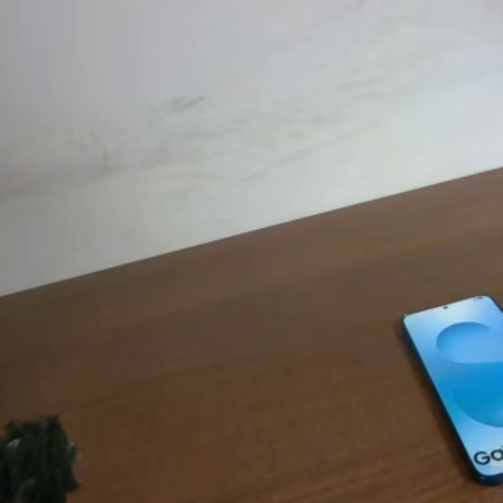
How far forward along the gripper's axis does the phone at [499, 385] sit relative to the gripper's fingertips (inches)? I'd say 7.0 inches.
Please say whether the phone at [499, 385] lies to the right of the robot's hand. (yes/no) yes
